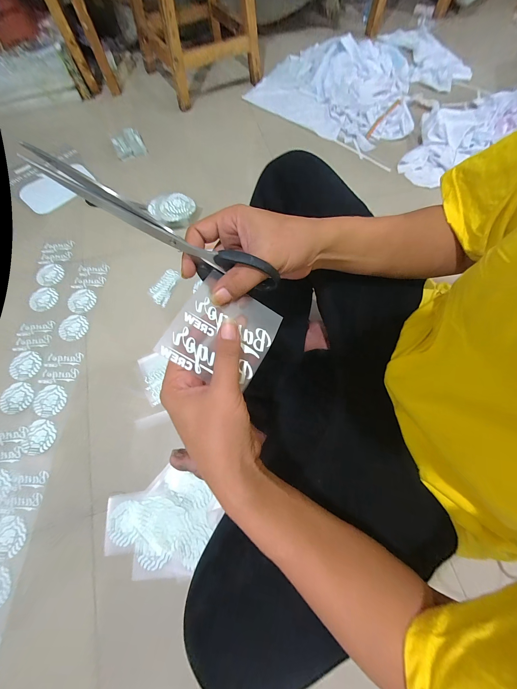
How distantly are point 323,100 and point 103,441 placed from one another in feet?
4.02

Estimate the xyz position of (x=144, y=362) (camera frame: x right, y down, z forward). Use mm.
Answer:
(-253, 41, 562)

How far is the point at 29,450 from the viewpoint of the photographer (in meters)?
0.50

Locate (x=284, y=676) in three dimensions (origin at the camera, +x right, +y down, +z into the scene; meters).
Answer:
(0.026, 0.320, 0.245)

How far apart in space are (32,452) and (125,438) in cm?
18.1

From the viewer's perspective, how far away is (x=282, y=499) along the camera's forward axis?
22.3 centimetres

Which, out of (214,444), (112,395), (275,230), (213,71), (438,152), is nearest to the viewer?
(214,444)

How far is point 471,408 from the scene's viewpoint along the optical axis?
9.31 inches

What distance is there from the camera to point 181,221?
669mm

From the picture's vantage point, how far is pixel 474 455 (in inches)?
8.52

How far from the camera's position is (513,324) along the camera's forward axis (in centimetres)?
22.1

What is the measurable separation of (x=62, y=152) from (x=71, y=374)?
729 millimetres

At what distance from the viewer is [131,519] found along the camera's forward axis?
0.47 metres

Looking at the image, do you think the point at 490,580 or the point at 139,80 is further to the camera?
the point at 139,80

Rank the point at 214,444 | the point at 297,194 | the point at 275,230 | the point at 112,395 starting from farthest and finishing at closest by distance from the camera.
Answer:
the point at 112,395
the point at 297,194
the point at 275,230
the point at 214,444

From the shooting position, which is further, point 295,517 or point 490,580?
point 490,580

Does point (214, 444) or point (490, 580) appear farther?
point (490, 580)

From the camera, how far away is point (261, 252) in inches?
9.46

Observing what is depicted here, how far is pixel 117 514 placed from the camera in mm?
469

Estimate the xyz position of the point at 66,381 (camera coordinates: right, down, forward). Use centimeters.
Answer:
(-41.8, 8.0, 55.4)

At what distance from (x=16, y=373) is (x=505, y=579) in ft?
3.29

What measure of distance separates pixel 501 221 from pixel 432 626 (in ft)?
1.24

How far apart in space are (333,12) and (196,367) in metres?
1.66
